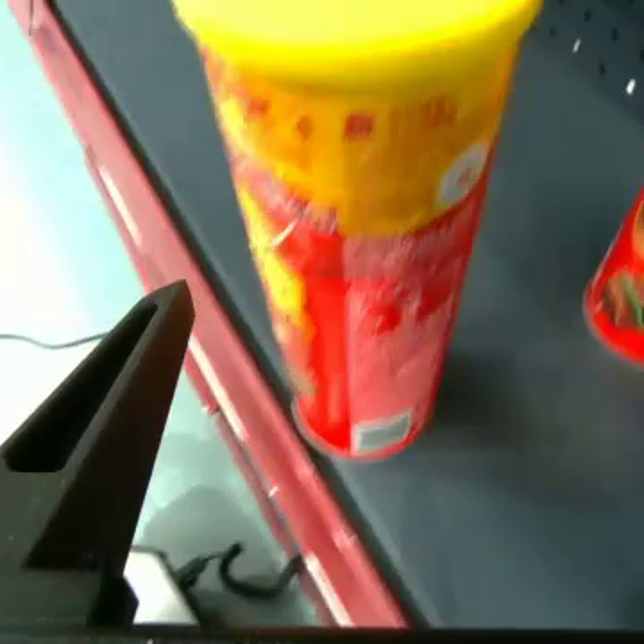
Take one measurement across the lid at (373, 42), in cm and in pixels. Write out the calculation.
Physical span ≈ 4.9 cm
Opposite edges: (203, 42), (512, 42)
Span in the image = 512 - 203 = 309 px
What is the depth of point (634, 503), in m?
0.254
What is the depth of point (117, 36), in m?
0.433
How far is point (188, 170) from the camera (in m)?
0.360
